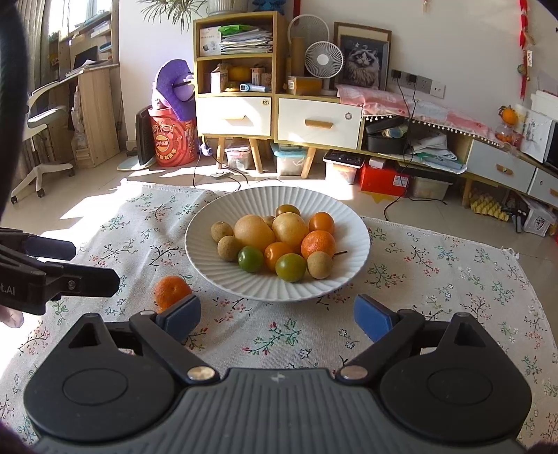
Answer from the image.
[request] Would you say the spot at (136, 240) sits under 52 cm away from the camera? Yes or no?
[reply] yes
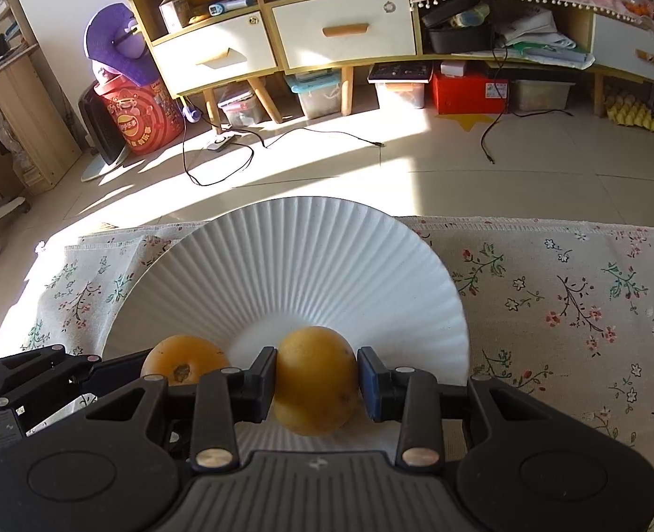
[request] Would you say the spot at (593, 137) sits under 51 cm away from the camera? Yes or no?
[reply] no
